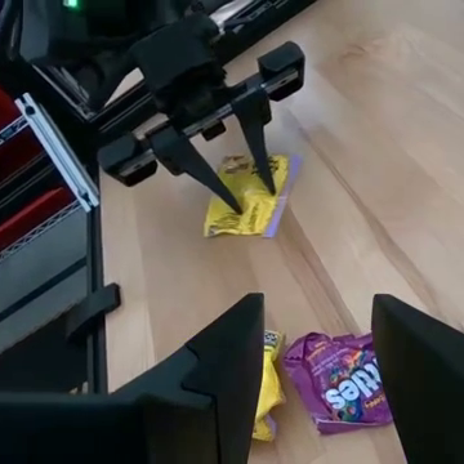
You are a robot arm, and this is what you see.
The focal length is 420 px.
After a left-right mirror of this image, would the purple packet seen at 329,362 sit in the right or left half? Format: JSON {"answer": "left"}
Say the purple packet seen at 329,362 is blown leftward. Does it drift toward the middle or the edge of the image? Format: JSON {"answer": "the middle"}
